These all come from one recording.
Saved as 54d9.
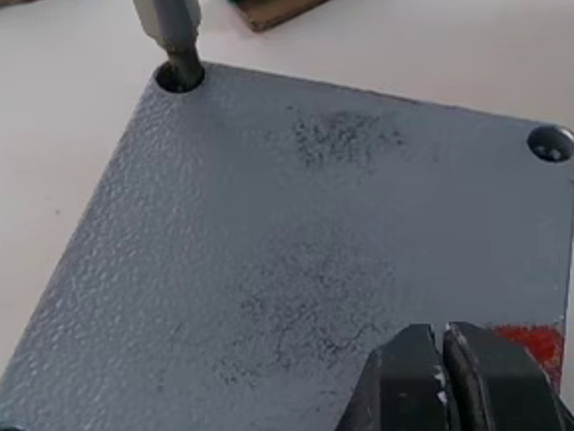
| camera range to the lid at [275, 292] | 0.107 m. |
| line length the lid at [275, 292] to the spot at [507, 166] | 0.042 m. |
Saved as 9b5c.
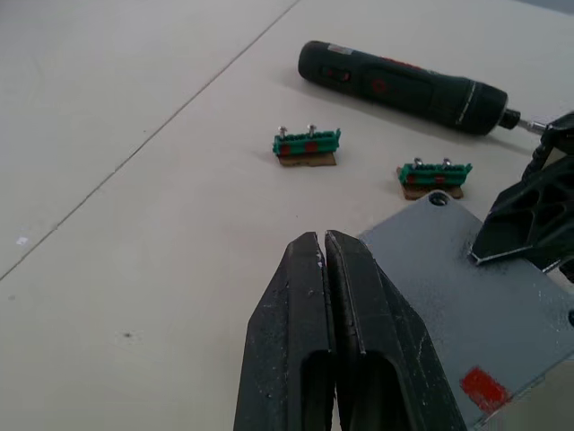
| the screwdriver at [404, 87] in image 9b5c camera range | 0.280 m. |
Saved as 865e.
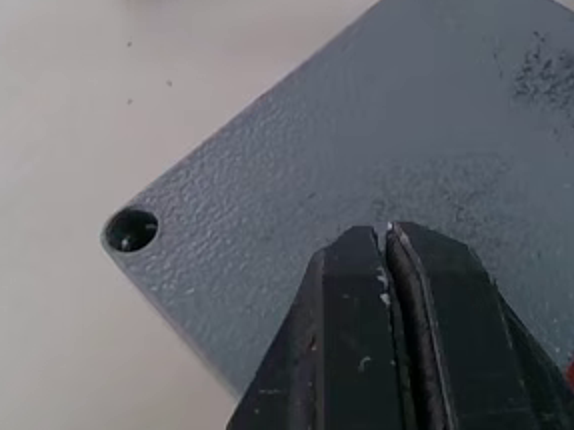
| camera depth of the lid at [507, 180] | 0.111 m. |
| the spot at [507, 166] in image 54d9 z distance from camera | 0.119 m. |
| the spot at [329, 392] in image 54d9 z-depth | 0.098 m. |
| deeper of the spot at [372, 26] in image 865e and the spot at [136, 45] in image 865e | The spot at [136, 45] in image 865e. |
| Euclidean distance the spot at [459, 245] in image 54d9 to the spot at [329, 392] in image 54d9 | 0.030 m. |
